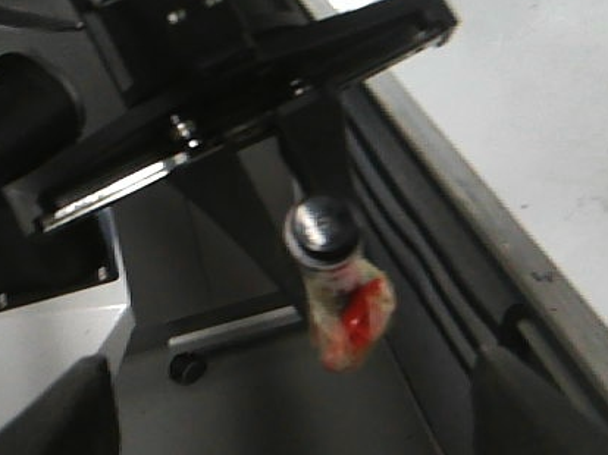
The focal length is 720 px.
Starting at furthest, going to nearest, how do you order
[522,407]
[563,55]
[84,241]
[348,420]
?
[348,420] → [84,241] → [563,55] → [522,407]

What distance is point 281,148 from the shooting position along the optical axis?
0.235 metres

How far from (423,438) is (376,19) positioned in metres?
1.112

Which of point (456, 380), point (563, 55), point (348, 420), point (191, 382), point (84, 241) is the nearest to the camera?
point (563, 55)

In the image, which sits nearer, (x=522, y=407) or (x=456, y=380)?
(x=522, y=407)

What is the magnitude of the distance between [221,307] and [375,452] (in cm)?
38.5

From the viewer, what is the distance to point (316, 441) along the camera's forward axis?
127.6 cm

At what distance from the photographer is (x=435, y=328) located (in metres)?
0.658

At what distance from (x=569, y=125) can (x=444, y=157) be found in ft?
0.277

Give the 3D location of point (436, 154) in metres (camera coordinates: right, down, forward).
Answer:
(0.082, -0.045, 0.445)

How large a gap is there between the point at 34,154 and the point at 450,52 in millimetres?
270

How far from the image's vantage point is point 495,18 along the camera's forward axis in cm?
44.0

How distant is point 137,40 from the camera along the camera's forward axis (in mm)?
214

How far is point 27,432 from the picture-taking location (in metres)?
0.089

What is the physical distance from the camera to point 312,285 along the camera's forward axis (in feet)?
0.613

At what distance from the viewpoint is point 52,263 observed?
0.486 metres

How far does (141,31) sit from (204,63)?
22 mm

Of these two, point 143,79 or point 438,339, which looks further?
point 438,339

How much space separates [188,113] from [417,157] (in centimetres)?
27.4

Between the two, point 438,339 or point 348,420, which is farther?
point 348,420

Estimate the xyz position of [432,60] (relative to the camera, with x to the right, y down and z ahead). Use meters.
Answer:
(0.086, -0.112, 0.480)

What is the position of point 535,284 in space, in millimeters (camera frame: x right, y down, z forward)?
(114, 28, 359)

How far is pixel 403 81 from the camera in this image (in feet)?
1.646
